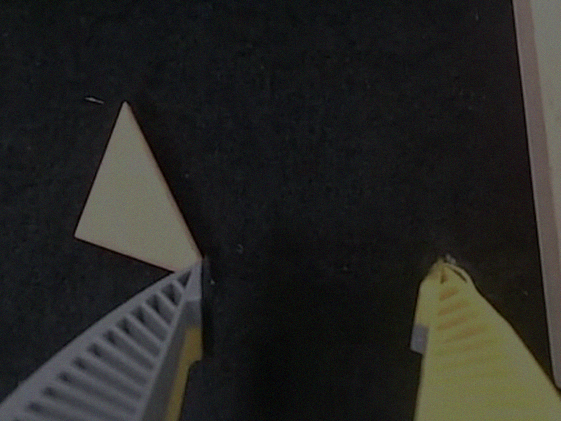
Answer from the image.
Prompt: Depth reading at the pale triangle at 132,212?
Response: 13.9 cm.

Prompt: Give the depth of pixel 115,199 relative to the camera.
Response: 13.9 cm.

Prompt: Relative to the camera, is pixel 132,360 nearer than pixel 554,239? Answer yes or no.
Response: Yes.

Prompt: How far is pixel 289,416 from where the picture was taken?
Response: 14.1 cm.

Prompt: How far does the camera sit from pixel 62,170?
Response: 14.8 cm.

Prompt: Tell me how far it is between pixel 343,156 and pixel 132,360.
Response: 7.8 cm.

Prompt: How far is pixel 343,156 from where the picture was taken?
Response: 15.2 cm.

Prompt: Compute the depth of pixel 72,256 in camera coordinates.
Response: 14.4 cm.

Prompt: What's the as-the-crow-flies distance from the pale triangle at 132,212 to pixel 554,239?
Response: 9.9 cm.

